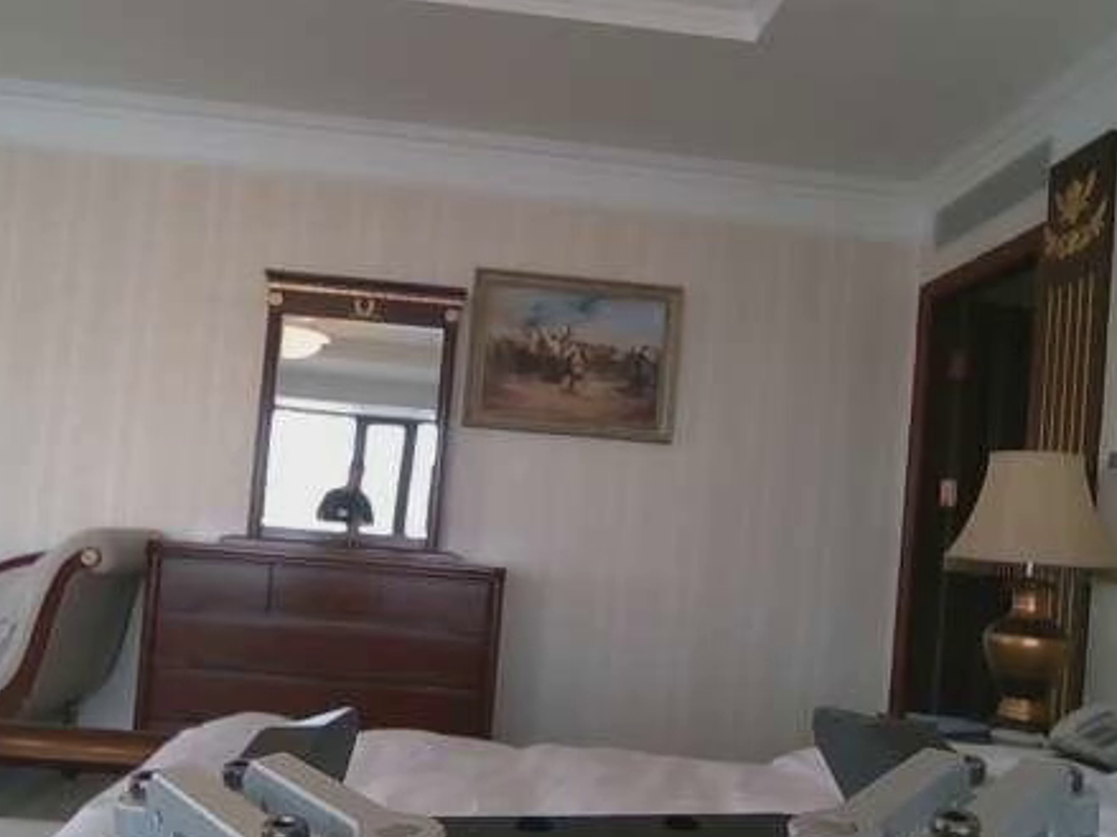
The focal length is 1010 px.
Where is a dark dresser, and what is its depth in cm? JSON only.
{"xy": [288, 627], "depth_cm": 322.6}
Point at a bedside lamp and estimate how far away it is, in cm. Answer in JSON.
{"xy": [1034, 517], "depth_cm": 252.4}
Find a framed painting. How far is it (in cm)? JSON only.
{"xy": [571, 357], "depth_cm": 380.2}
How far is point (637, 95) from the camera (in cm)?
334.4
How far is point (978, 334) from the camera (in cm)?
362.9
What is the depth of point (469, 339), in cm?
376.7
